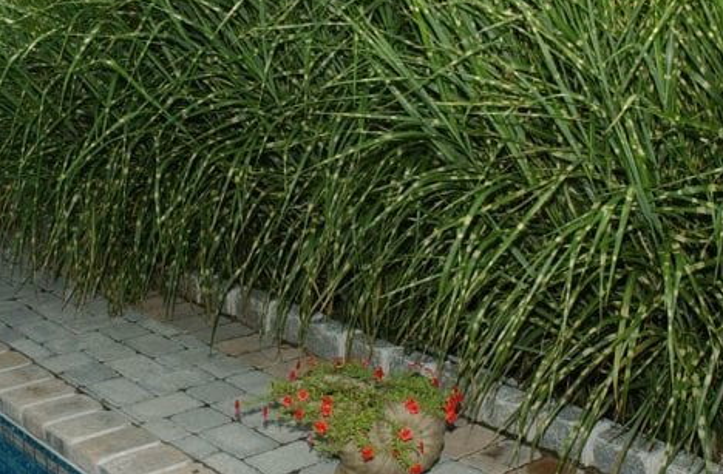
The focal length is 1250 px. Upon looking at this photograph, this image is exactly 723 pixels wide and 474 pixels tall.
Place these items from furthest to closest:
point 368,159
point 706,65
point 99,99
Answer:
point 99,99, point 368,159, point 706,65

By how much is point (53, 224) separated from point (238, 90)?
4.23 feet

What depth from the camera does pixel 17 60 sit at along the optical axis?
204 inches

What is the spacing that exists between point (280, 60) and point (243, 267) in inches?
30.2

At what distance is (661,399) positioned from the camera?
11.7 ft

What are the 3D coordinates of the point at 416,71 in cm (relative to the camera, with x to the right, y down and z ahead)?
(18, -55, 410)

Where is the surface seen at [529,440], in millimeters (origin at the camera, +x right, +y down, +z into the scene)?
(521, 633, 3893)

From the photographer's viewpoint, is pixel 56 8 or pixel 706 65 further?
pixel 56 8

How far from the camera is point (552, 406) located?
3.76 meters

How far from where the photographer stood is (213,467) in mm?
3798

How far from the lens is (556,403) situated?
12.6 ft

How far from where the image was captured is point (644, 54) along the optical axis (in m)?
3.41

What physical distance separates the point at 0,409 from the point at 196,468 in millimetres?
1059

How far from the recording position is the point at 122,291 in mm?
5205

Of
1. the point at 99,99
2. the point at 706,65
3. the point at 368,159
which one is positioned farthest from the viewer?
the point at 99,99

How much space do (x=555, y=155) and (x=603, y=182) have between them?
0.16 meters

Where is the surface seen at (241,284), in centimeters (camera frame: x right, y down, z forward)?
(-48, 19, 497)

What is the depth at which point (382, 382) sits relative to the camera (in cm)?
371

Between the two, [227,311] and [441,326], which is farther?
[227,311]

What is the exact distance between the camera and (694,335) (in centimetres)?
332

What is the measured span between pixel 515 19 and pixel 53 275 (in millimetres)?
3024

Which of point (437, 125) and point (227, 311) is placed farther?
point (227, 311)

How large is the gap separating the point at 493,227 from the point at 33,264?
9.44 feet
